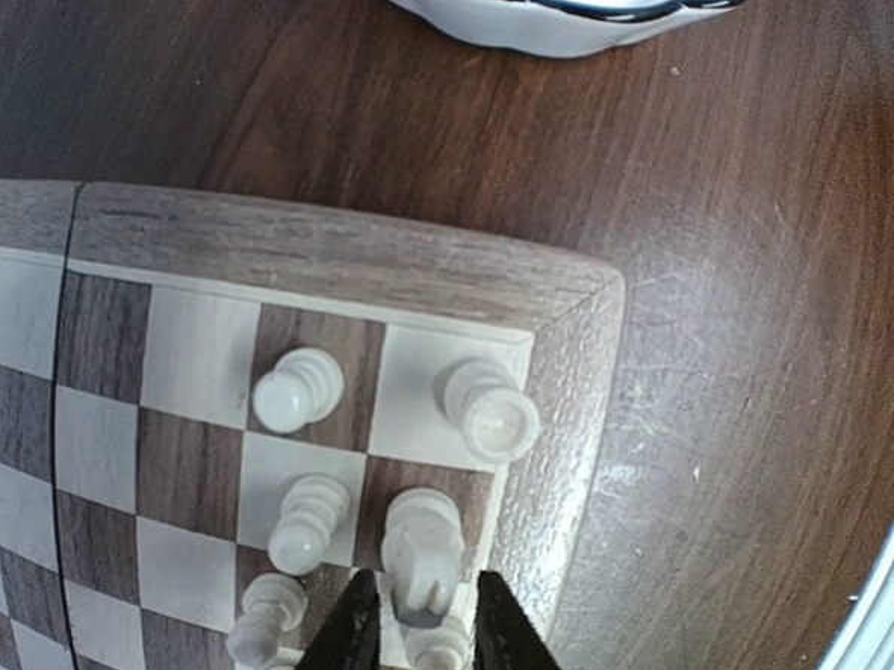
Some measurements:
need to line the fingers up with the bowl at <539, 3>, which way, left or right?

From what I can see, right.

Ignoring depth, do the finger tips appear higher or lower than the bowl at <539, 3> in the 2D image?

The finger tips are lower in the 2D image.

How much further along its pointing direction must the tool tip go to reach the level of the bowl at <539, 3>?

That'd be 5.1 cm.

